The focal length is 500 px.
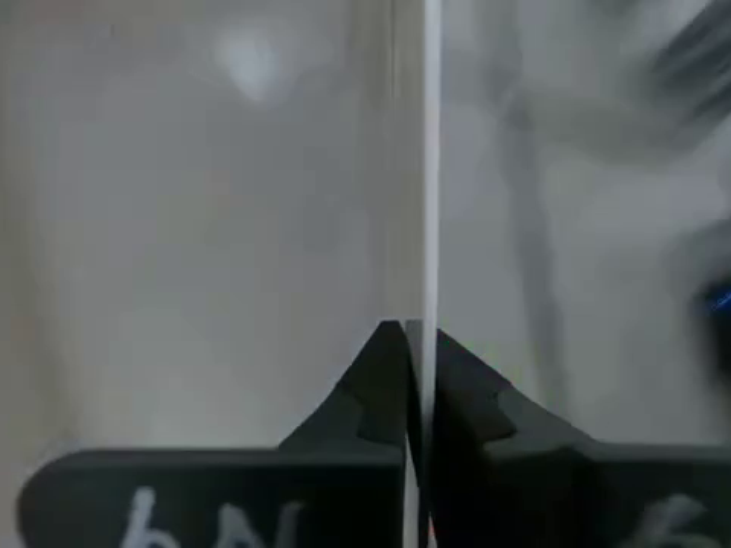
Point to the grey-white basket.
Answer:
(427, 229)

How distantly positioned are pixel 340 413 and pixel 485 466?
2.0 cm

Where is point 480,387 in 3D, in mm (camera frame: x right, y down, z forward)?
(18, 18, 77)

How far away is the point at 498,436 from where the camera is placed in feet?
0.205

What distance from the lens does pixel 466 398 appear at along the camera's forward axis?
0.073m

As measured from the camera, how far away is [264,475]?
0.034m

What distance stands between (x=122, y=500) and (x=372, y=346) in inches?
2.48

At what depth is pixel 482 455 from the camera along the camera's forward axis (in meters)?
0.059

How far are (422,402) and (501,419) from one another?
16 millimetres

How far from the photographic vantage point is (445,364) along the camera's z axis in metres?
0.085

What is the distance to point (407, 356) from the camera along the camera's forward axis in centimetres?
9.1

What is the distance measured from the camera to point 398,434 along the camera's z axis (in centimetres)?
6.3

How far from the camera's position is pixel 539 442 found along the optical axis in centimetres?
6.2

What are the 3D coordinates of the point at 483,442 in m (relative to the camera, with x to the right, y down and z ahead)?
(0.015, 0.021, 0.061)
